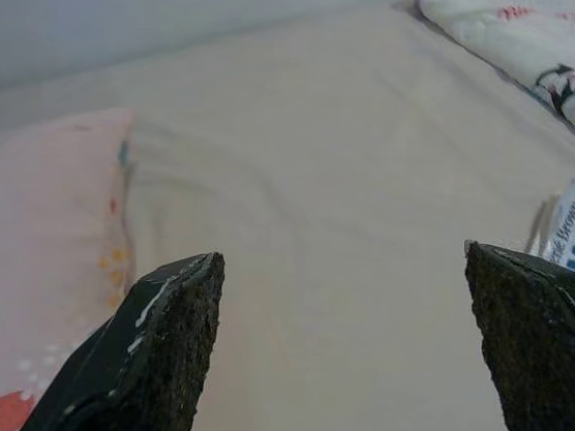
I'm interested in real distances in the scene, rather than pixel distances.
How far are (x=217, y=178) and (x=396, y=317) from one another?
0.985 feet

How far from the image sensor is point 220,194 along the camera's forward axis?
0.55 meters

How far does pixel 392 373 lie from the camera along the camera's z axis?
38.2 cm

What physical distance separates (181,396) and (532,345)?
0.209 ft

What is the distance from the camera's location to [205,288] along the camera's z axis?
0.09 metres

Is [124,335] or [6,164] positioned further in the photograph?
[6,164]

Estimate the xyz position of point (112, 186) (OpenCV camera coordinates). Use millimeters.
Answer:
(-180, -29, 442)

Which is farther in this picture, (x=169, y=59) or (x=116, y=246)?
(x=169, y=59)

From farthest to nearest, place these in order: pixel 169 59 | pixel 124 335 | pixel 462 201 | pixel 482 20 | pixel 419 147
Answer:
pixel 169 59 > pixel 482 20 > pixel 419 147 > pixel 462 201 > pixel 124 335

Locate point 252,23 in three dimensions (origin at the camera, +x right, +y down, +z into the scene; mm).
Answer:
(-74, -413, 913)

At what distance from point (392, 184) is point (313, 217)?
0.12 metres

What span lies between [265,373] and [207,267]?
325mm

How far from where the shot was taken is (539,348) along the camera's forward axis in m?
0.07

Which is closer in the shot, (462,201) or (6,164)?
(6,164)

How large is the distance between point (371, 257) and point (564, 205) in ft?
0.75

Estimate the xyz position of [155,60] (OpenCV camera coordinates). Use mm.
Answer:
(-268, -316, 872)

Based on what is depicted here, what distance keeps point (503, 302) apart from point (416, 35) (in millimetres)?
845

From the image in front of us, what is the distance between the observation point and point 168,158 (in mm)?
615

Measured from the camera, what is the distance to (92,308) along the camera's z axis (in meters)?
0.33

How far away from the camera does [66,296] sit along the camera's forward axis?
31.9 cm

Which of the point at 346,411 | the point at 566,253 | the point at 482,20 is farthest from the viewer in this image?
the point at 482,20

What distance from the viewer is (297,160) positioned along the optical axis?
0.59 m

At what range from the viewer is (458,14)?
77.5 cm
